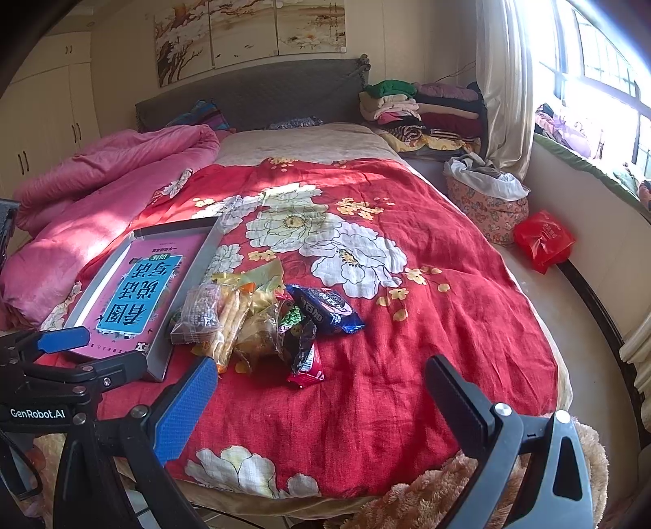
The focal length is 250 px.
Depth ordering question: the surface at x=347, y=439 in front of the surface at x=223, y=224 relative to the camera? (Y/N)
Answer:
Y
which is nearer, the surface at x=505, y=130 or the surface at x=146, y=189
Answer:
the surface at x=146, y=189
which of the surface at x=445, y=103 and the surface at x=468, y=258 does the camera see from farther away
Answer:
the surface at x=445, y=103
what depth is the surface at x=368, y=328 at
Answer:
25.8cm
